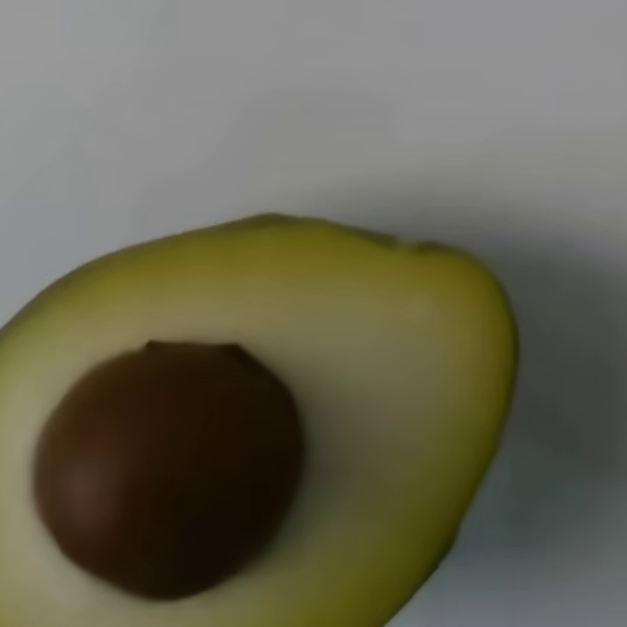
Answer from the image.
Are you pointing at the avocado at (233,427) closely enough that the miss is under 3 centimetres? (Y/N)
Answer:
Y
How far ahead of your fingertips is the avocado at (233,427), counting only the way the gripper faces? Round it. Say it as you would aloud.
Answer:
Two centimetres
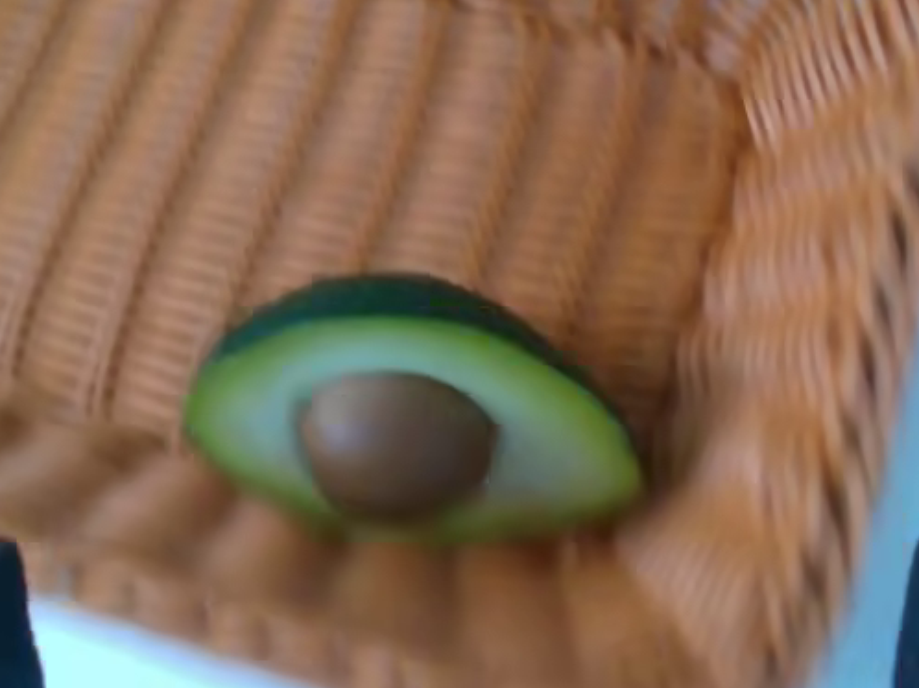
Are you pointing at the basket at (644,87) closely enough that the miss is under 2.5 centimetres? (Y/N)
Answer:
N
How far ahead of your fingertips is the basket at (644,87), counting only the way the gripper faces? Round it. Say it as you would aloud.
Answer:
Seventeen centimetres
